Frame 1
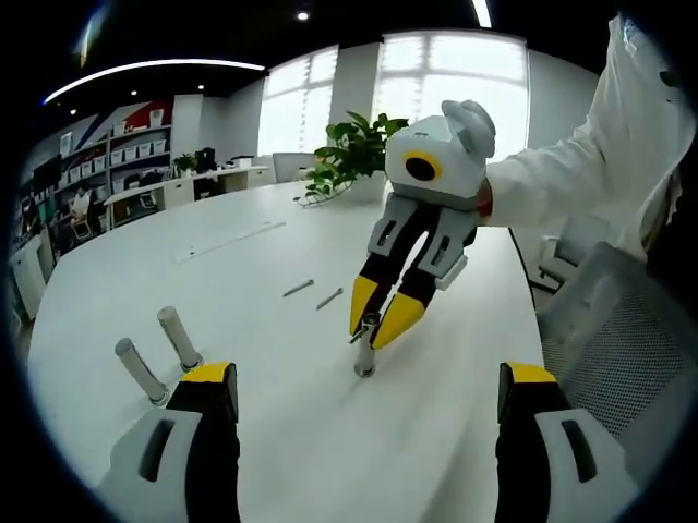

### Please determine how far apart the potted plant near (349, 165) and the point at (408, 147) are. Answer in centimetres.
70.6 cm.

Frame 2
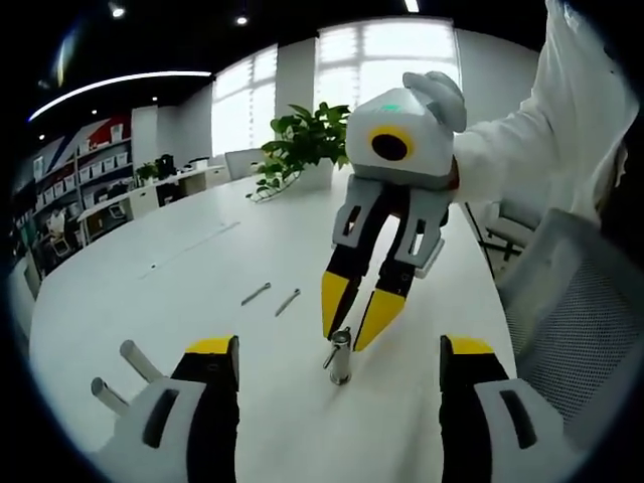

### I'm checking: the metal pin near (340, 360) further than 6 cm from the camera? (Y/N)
Y.

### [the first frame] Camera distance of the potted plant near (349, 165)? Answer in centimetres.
77.8 cm.

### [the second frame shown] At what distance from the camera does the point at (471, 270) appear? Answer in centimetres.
31.6 cm.

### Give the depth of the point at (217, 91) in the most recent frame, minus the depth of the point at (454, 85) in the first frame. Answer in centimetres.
108.5 cm.

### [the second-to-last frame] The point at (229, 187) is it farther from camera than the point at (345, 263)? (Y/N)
Y.

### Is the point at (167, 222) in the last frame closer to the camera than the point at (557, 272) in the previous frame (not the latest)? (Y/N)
Y.

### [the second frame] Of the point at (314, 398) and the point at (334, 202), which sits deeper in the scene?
The point at (334, 202).

